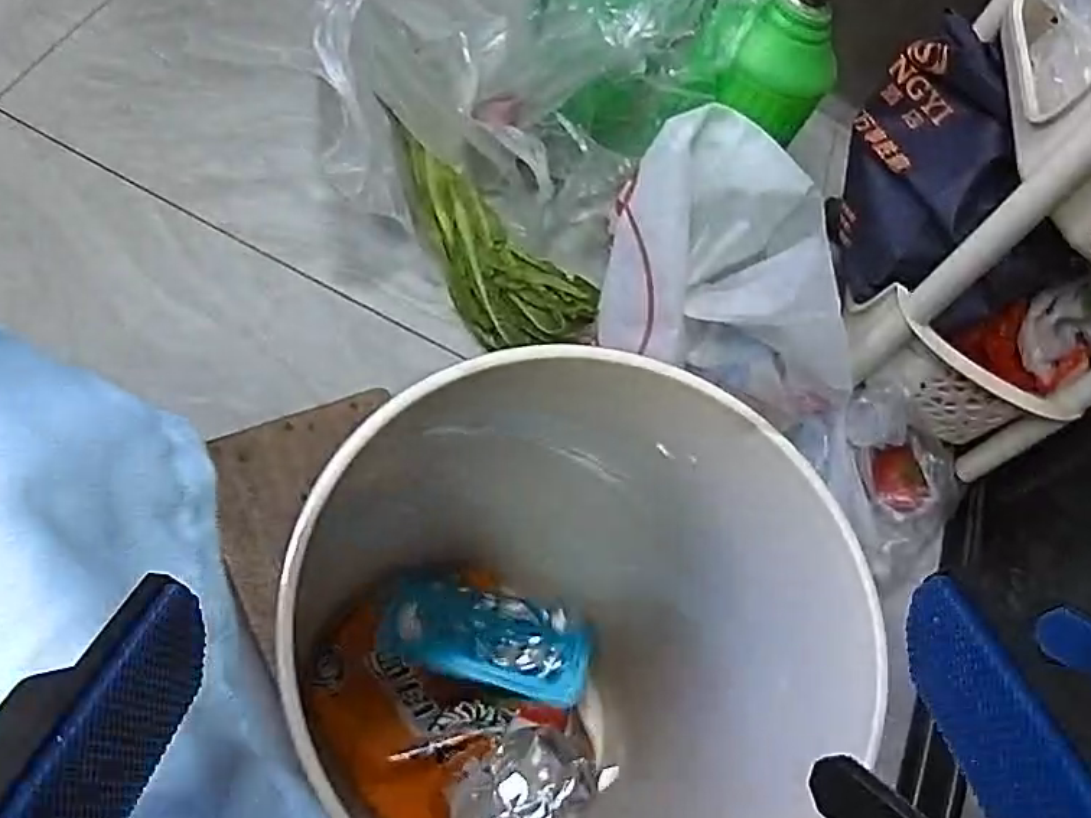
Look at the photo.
<question>Range to the orange snack bag in millimetres? Return JSON.</question>
<answer>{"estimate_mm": 384}</answer>
<question>Compute the real length of the blue-faced foil packet. Answer in millimetres. Return JSON.</question>
<answer>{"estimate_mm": 104}</answer>
<question>Which is closer to where the photo was taken from, the blue-faced foil packet or the white trash bin? Return JSON.</question>
<answer>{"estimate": "white trash bin"}</answer>
